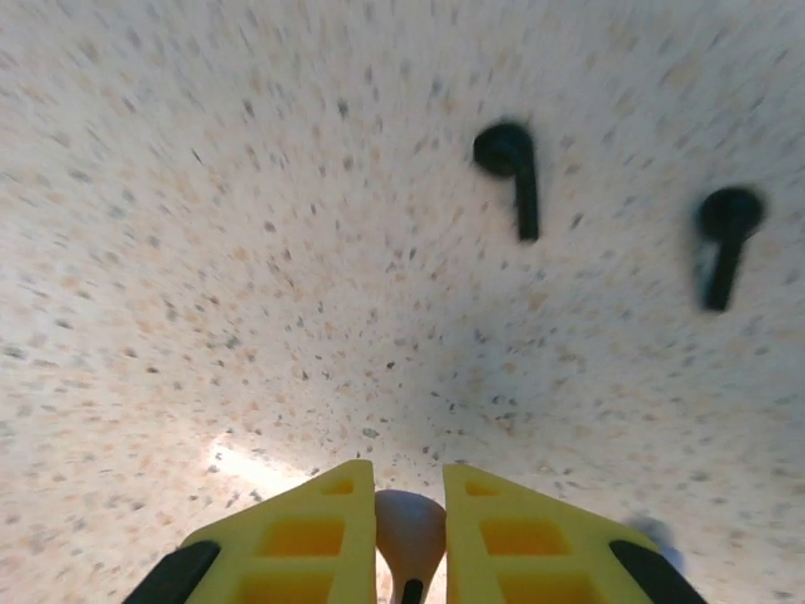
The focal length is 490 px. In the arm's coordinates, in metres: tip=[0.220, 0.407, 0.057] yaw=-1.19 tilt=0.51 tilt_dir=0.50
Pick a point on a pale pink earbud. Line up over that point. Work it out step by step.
Pale pink earbud: at (409, 516)
Going straight down, the gripper lands at: (411, 490)
Offset right in the image ~ -0.001 m
Offset up in the image ~ -0.004 m
Image right, in the arm's axes = (cos(yaw), sin(yaw)) = (cos(-1.19), sin(-1.19)) = (0.372, -0.928)
Image up, in the arm's axes = (-sin(yaw), cos(yaw)) = (0.928, 0.372)
Move = offset right * image right + offset up * image up = -0.001 * (0.372, -0.928) + (-0.004) * (0.928, 0.372) = (-0.004, -0.001) m
New position = tip + move = (0.220, 0.407) + (-0.004, -0.001) = (0.216, 0.406) m
Length of the move = sqrt((-0.004)**2 + (-0.001)**2) = 0.004 m
Lined up to begin with (within 0.02 m)? 0.004 < 0.02, so yes
